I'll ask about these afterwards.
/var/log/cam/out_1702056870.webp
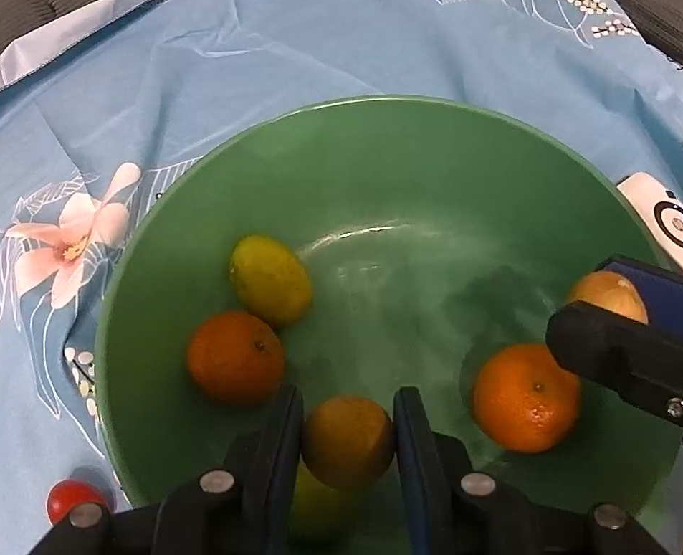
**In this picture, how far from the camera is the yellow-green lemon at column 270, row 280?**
Around 19.4 cm.

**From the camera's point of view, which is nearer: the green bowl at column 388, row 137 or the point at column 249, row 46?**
The green bowl at column 388, row 137.

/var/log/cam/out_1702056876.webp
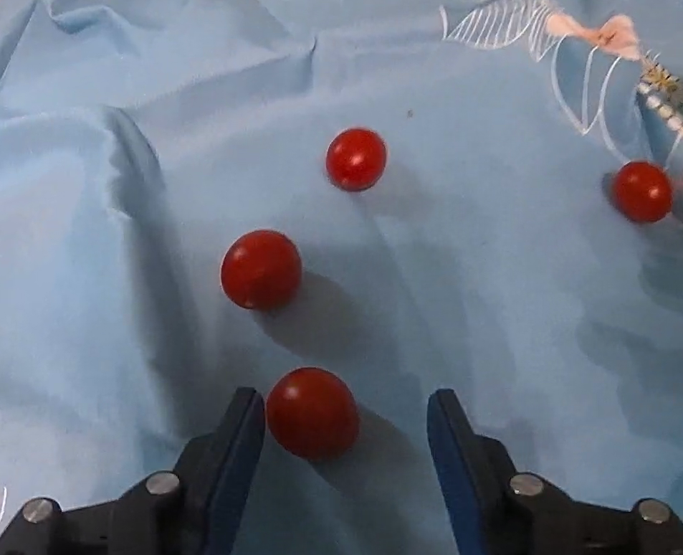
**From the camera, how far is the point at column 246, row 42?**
Around 20.3 cm.

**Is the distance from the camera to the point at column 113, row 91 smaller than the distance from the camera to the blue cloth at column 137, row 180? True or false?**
False.

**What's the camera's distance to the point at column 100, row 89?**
Around 22.5 cm.

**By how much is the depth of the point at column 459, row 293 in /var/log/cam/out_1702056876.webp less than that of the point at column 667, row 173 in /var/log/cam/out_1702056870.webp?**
10.9 cm.

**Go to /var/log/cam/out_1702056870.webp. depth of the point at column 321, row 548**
Around 14.2 cm.

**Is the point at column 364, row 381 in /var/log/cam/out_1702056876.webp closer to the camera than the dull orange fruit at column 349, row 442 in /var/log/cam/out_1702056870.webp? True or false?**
False.

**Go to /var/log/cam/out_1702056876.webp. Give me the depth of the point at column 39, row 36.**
Around 27.4 cm.

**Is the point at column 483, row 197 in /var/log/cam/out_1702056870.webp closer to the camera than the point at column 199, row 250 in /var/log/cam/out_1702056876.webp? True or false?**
False.

